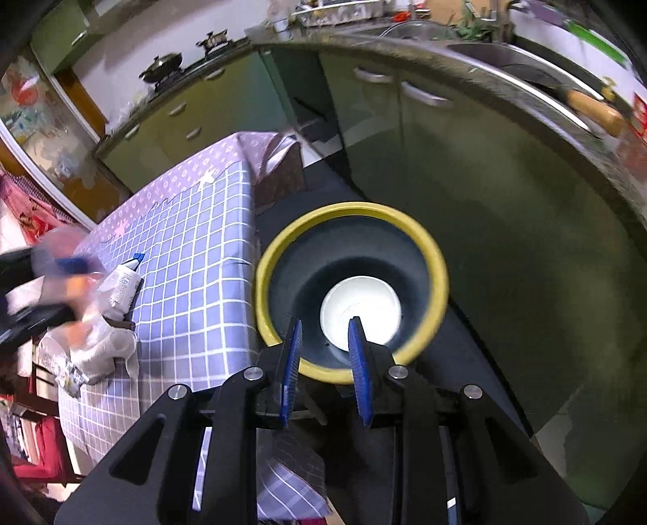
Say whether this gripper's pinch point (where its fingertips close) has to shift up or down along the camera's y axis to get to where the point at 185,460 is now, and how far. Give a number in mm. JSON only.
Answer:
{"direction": "down", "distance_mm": 18}

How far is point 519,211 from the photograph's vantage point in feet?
1.03

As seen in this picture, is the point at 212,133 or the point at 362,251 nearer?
the point at 362,251

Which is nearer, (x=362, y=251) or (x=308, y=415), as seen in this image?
(x=362, y=251)

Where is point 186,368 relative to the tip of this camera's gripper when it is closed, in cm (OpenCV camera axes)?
(-15.2, 7.8, 10.3)

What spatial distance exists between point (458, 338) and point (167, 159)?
1.96 m

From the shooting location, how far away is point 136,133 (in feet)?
3.63

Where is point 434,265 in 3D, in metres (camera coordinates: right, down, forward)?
(0.130, -0.002, 0.267)

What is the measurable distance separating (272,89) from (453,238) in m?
1.49

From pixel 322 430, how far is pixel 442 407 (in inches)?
34.58

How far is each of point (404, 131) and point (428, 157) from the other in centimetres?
9.2

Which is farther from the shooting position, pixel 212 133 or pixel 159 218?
pixel 212 133

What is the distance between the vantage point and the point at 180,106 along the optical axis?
114.5cm

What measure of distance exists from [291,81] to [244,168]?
1.00 metres

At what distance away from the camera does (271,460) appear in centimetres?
21.3

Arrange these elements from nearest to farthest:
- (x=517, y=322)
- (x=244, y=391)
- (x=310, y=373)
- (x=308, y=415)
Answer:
(x=244, y=391) → (x=310, y=373) → (x=517, y=322) → (x=308, y=415)

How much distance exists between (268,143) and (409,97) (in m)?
0.31

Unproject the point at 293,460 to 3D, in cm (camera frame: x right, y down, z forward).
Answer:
(-4.0, 27.7, 27.6)

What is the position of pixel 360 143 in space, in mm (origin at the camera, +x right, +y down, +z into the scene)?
(138, -440, 808)

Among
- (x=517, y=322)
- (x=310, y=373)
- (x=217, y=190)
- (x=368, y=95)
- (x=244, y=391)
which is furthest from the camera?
(x=368, y=95)

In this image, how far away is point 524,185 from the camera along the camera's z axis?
0.28 metres

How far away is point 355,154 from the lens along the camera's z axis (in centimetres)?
91.0

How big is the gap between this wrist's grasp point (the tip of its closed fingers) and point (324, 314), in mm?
296

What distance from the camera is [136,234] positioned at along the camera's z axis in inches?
15.32

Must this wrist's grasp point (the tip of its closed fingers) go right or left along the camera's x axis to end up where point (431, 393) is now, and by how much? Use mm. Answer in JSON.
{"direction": "right", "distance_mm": 33}

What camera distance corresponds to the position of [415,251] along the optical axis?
310mm

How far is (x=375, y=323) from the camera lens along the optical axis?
15.67 inches
